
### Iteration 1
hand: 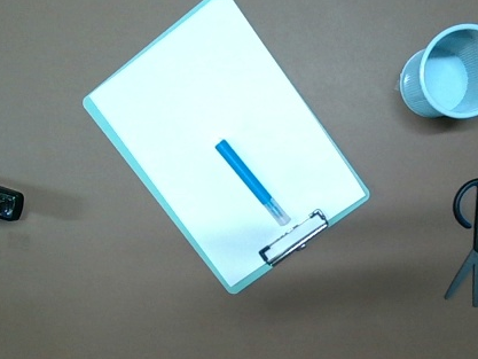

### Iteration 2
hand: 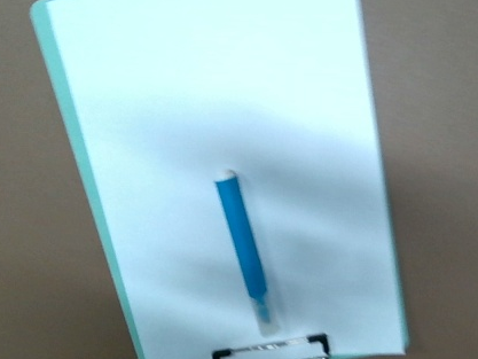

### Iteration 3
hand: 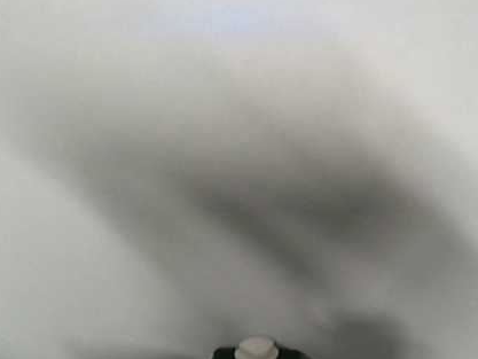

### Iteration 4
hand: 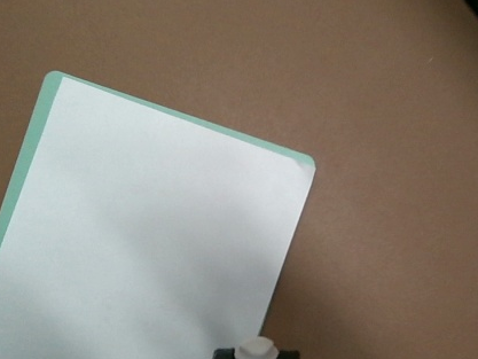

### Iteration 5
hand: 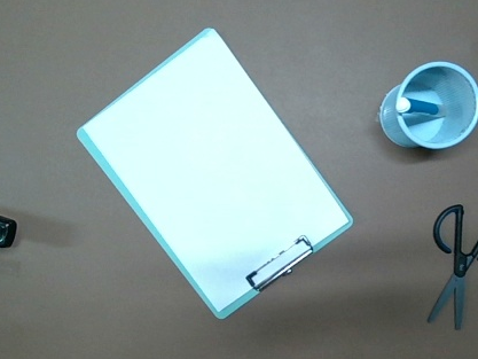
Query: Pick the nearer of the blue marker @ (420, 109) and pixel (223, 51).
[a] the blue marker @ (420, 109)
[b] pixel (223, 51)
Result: a
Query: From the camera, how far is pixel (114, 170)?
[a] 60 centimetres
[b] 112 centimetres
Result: a
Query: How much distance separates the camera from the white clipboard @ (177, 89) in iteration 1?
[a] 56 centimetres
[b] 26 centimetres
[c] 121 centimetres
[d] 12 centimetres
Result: a
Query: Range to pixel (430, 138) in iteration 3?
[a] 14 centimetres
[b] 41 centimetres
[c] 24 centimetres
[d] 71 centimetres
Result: a
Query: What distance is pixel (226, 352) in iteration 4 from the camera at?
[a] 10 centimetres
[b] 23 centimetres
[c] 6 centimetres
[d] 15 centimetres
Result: d
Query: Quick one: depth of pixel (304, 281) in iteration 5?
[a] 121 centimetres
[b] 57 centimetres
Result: b
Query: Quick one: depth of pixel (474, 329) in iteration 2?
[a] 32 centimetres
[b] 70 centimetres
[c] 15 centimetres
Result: a
